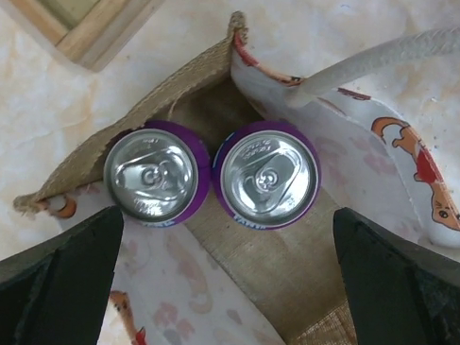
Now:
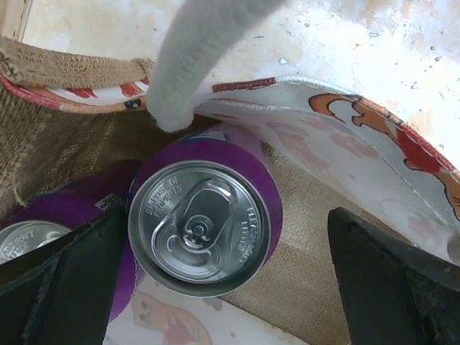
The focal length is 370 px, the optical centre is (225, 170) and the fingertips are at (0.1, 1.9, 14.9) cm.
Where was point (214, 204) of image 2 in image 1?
[284, 166]
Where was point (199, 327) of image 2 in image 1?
[200, 274]
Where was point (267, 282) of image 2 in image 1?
[258, 263]
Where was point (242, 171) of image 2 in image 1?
[312, 153]
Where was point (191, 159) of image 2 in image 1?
[286, 132]
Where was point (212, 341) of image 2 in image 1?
[207, 287]
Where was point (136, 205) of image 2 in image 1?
[237, 148]
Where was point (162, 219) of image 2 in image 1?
[248, 163]
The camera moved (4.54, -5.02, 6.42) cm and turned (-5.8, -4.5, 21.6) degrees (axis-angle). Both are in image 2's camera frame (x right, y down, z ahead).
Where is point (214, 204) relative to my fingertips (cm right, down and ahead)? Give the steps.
In image 1: (284, 166)
Lens distortion: small
Without the rotation = (284, 166) rotated by (5.8, 4.5, -21.6) degrees = (301, 101)
Shift in y = 101 - 204 = -103 px
Pixels from centre = 101 - 170 = -69 px
Depth = (focal length × move down - pixels from centre × move ahead) / shift = (370 × (-5.02) - (-69) × 6.42) / (-103) = (-1857.4 - (-442.98)) / (-103) = -1414.42 / (-103) = 13.7 cm
Right of the camera = (x - centre x) × depth / focal length = (214 - 225) × 13.7 / 370 = -0.4 cm
Down from the camera = (y - centre y) × depth / focal length = (204 - 170) × 13.7 / 370 = 1.3 cm
From the fingertips = (right, down, depth) - fingertips = (-0.4, 1.3, 13.7) - (0.1, 1.9, 14.9) = (-0.5, -0.6, -1.2) cm
Is that point where the fingertips would close? maybe
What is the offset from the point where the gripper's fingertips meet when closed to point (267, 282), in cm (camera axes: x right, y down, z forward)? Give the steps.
In image 1: (258, 263)
Lens distortion: small
Without the rotation = (258, 263) rotated by (5.8, 4.5, -21.6) degrees = (311, 202)
Shift in y = 202 - 282 = -80 px
Pixels from centre = 202 - 170 = 32 px
Depth = (focal length × move down - pixels from centre × move ahead) / shift = (370 × (-5.02) - 32 × 6.42) / (-80) = (-1857.4 - 205.44) / (-80) = -2062.84 / (-80) = 25.8 cm
Right of the camera = (x - centre x) × depth / focal length = (267 - 225) × 25.8 / 370 = 2.9 cm
Down from the camera = (y - centre y) × depth / focal length = (282 - 170) × 25.8 / 370 = 7.8 cm
From the fingertips = (right, down, depth) - fingertips = (2.9, 7.8, 25.8) - (0.1, 1.9, 14.9) = (2.8, 5.9, 10.9) cm
Is that point where the fingertips would close? no
